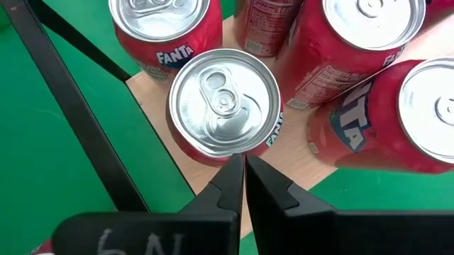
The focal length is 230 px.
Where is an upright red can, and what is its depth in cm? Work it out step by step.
Location: (223, 103)
Opposite edges: (171, 119), (277, 85)
Size in the image = sqrt((277 - 171)^2 + (119 - 85)^2) = 111 px
Physical size ≈ 5.6 cm
Depth = focal length * physical size / size in the image = 230 * 5.6 / 111 = 11.6 cm
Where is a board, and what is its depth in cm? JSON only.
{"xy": [311, 159], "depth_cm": 23.1}
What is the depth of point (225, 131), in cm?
11.4
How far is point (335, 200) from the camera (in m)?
0.27
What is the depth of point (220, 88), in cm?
11.5
